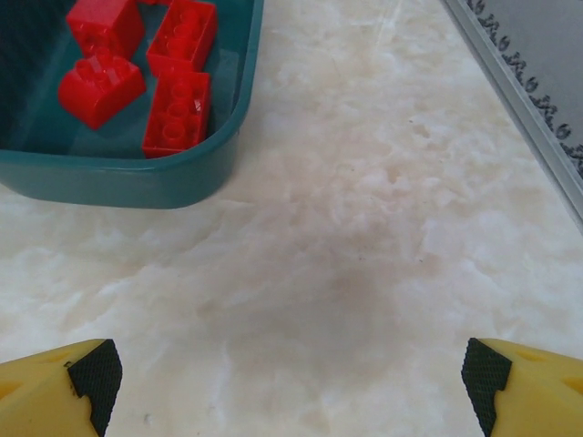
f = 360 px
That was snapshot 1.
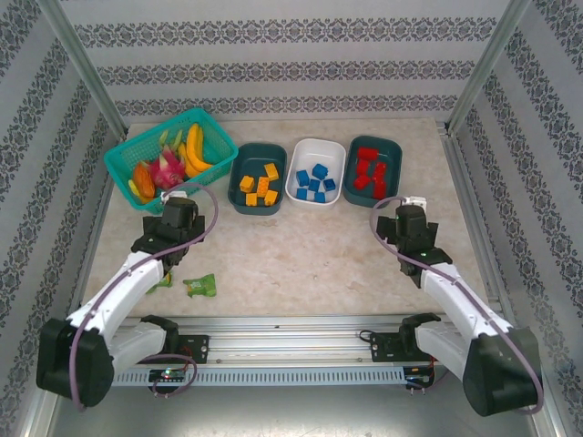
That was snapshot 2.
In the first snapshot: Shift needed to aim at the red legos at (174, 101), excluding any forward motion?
Left by 7.5 cm, up by 4.3 cm.

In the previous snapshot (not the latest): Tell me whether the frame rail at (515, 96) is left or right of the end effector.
Right.

